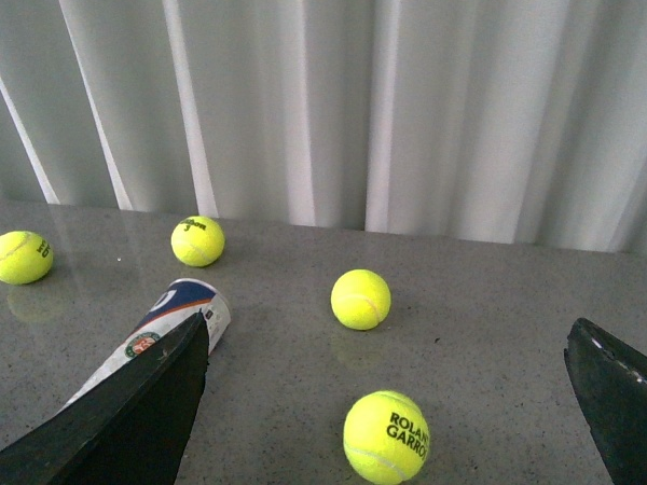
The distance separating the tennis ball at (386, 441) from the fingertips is 243 millimeters.
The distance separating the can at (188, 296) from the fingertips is 362 millimeters.
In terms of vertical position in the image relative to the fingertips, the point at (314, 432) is further down.
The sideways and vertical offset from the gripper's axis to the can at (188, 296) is 164 millimeters left and 197 millimeters down.
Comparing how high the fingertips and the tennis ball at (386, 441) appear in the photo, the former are higher.
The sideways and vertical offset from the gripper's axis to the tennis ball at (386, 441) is 21 millimeters right and 214 millimeters down.
